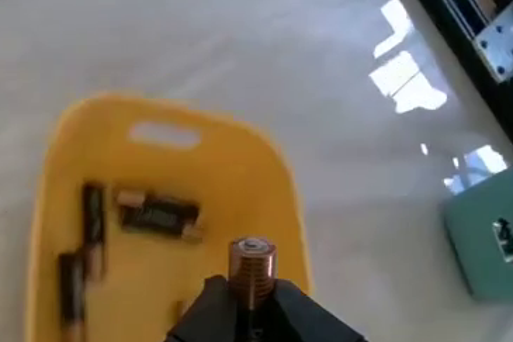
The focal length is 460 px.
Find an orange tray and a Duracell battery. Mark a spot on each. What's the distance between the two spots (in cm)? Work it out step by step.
Orange tray: pixel (134, 141), depth ≈ 19.2 cm
Duracell battery: pixel (93, 189), depth ≈ 20.1 cm
Offset across the image ≈ 2.7 cm
Depth offset = 20.1 − 19.2 = 0.9 cm
Distance = √(offset across the image² + depth offset²) = √(2.7² + 0.9²) = 2.8 cm
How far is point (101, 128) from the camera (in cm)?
17.9
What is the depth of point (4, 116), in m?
0.20
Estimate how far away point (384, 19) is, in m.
0.39
